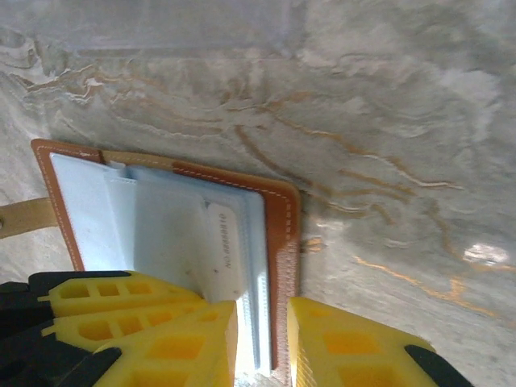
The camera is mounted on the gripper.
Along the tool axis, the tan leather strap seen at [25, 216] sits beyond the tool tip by 10.1 centimetres.
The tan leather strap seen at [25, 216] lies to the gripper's left.
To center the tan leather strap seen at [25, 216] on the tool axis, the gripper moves 14.6 centimetres to the left and 2.4 centimetres down.
